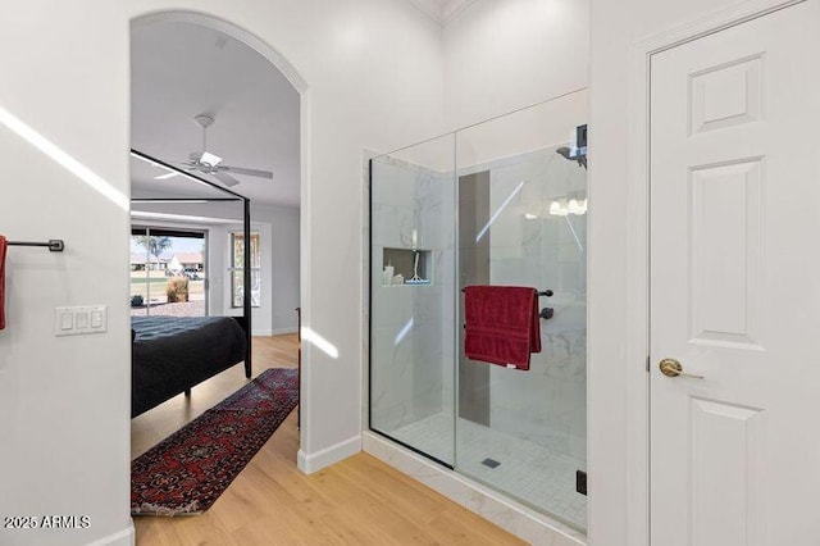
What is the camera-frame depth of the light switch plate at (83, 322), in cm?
164.9
